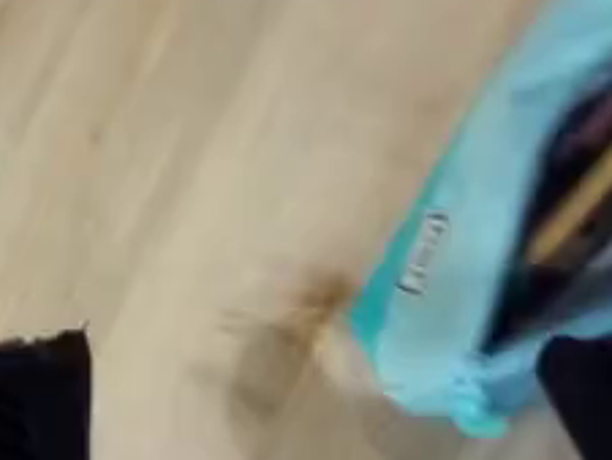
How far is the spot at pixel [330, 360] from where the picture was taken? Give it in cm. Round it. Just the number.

45

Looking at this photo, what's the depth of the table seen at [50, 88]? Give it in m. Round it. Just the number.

0.50

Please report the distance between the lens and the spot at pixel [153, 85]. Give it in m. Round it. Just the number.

0.49

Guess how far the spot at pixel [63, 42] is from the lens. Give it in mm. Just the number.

500

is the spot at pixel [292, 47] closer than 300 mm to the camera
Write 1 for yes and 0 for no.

0

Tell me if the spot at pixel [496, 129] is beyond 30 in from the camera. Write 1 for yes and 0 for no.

0

